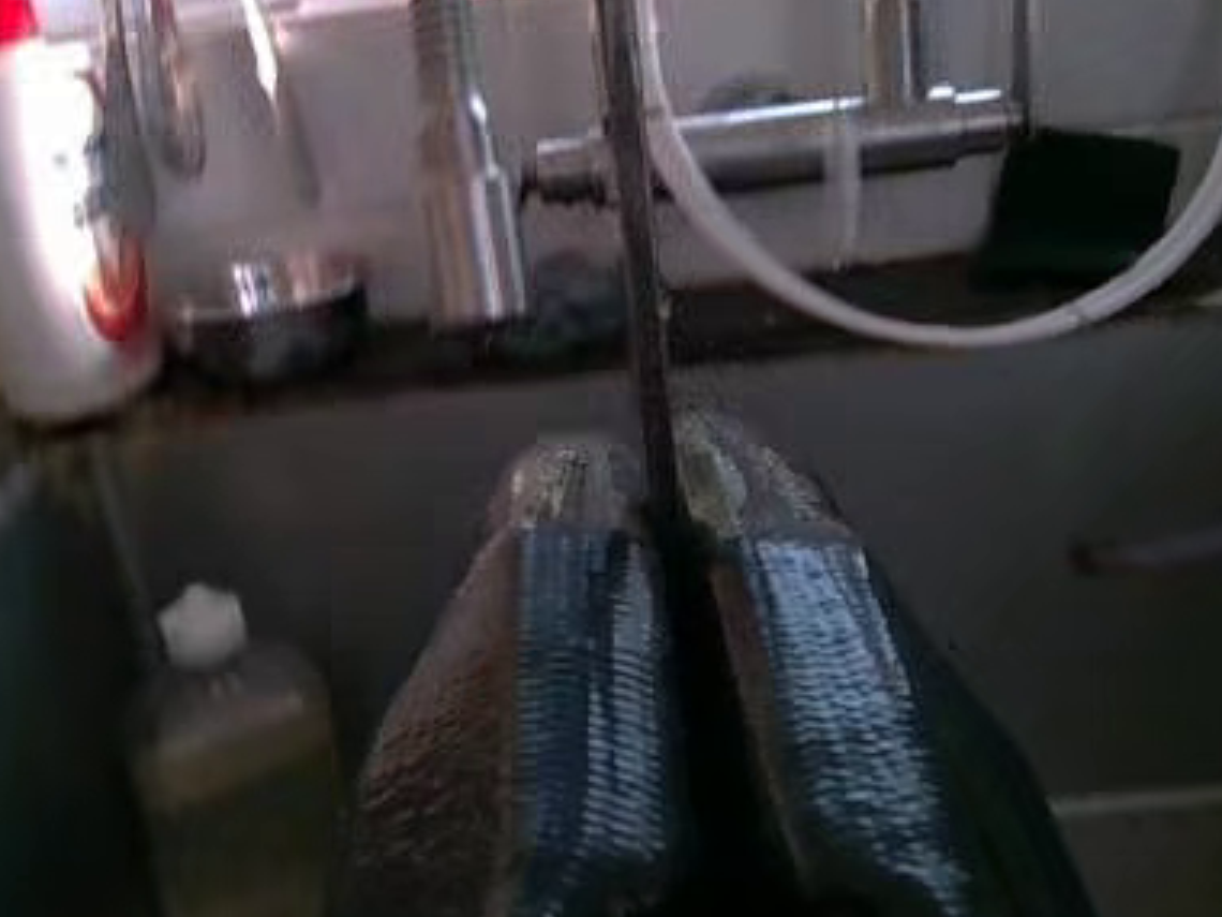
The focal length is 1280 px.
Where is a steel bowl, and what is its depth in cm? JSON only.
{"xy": [262, 320], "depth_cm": 48.9}
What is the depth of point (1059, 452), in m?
0.478
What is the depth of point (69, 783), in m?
0.435
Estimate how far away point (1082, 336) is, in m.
0.463
